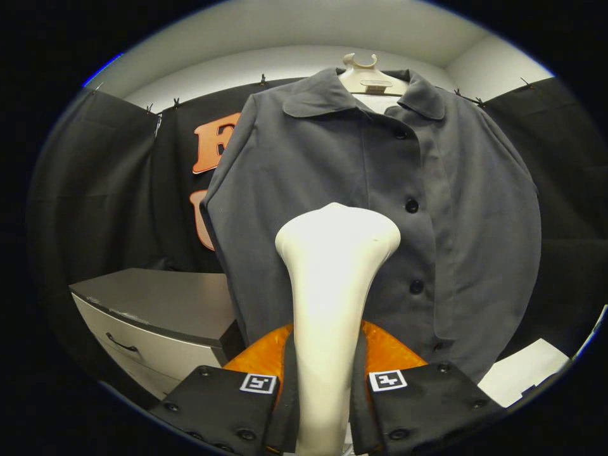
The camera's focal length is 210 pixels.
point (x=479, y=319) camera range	0.163m.
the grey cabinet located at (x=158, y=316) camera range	0.241m.
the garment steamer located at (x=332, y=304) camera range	0.109m.
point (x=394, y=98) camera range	0.217m.
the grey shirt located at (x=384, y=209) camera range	0.194m.
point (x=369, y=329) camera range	0.113m.
